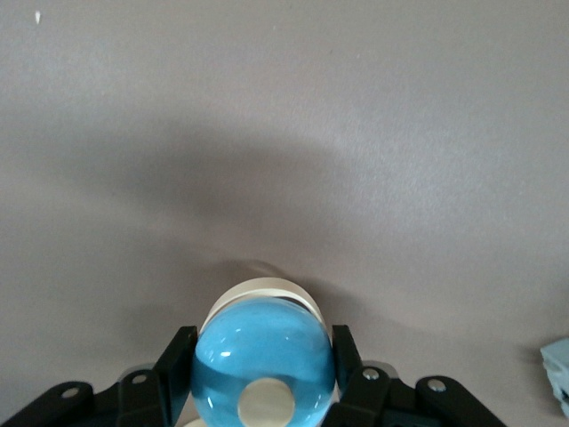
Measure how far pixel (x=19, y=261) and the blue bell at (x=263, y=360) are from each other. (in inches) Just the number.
6
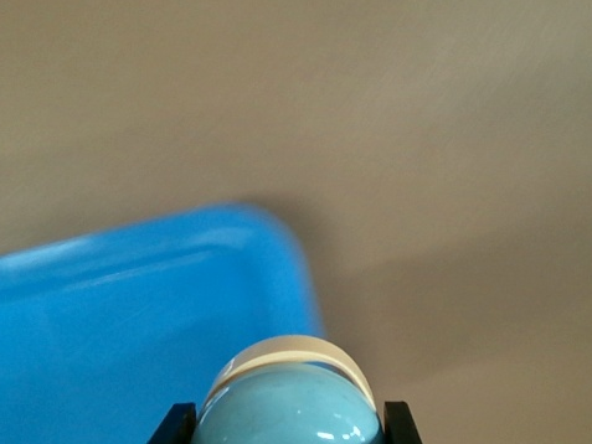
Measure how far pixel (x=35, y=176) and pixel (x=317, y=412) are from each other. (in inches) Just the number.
7
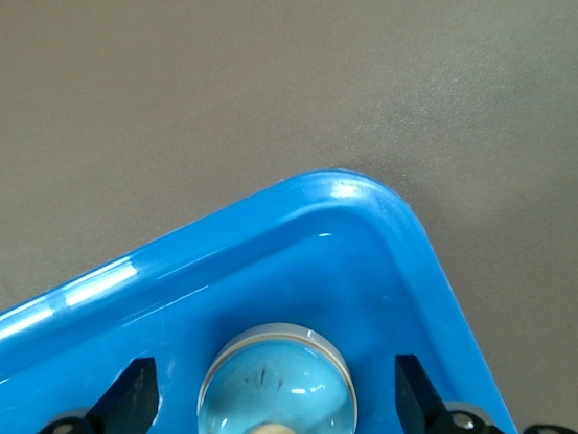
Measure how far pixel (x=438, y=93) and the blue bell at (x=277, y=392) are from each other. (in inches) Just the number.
5
